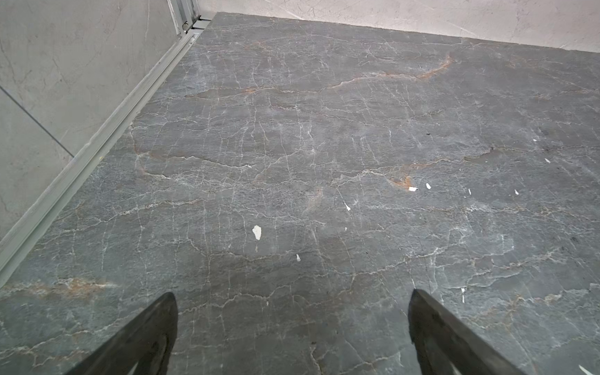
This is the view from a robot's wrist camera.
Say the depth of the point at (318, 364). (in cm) Roughly 13.2 centimetres from the viewpoint.
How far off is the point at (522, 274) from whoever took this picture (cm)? 16.3 centimetres.
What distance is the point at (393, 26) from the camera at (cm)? Maybe 36.4 centimetres.
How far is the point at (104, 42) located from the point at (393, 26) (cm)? approx 40.1 centimetres
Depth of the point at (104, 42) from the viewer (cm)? Maybe 26.5 centimetres.
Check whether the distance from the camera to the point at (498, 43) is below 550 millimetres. yes
